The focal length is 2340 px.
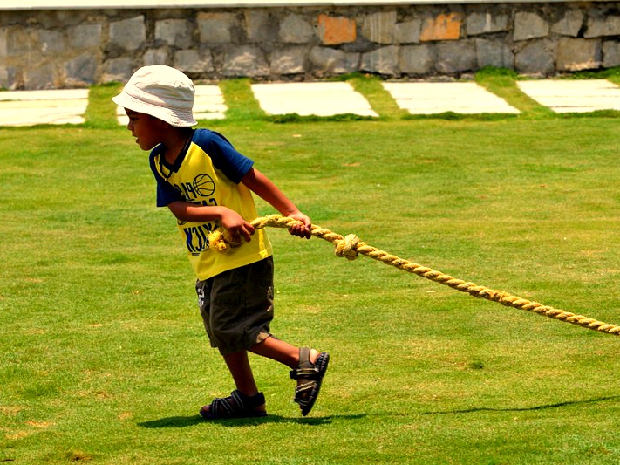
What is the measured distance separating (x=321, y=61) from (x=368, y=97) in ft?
4.44

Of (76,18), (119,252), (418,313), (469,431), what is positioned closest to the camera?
(469,431)

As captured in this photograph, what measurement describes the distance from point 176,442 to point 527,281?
3.88 m

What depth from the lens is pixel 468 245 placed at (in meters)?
12.1

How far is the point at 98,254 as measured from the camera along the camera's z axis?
12050mm

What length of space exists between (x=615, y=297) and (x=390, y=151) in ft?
20.9

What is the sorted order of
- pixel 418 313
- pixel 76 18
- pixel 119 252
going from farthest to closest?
pixel 76 18 → pixel 119 252 → pixel 418 313

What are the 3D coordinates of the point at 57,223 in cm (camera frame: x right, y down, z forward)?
(-143, -5, 1325)

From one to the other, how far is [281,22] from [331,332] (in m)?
11.5

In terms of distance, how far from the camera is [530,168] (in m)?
15.4

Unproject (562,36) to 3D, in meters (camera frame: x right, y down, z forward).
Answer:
(2.28, -1.77, 21.12)

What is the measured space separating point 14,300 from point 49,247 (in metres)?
1.76

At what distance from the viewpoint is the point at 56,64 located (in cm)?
2069

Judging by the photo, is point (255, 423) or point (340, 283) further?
point (340, 283)

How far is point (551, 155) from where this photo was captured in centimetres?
1604

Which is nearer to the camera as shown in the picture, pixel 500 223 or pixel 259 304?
pixel 259 304

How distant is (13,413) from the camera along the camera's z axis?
7909mm

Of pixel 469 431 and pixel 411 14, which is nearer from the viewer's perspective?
pixel 469 431

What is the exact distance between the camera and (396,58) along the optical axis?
68.9ft

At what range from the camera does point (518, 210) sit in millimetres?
13498

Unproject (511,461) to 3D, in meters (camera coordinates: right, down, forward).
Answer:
(0.56, 0.64, 6.55)

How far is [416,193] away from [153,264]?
120 inches

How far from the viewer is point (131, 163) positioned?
16.0m
